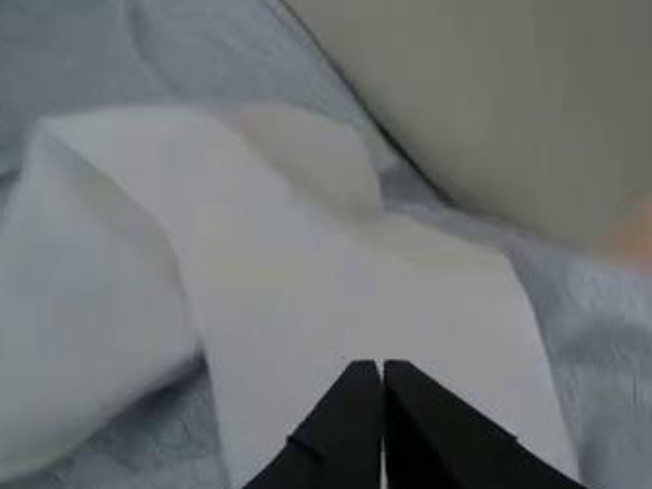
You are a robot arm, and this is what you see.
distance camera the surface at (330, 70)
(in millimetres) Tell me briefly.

Roughly 212 mm from the viewpoint.

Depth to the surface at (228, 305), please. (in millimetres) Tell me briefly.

The camera is 163 mm from the surface at (228, 305).

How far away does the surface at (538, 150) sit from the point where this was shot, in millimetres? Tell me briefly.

169 mm.

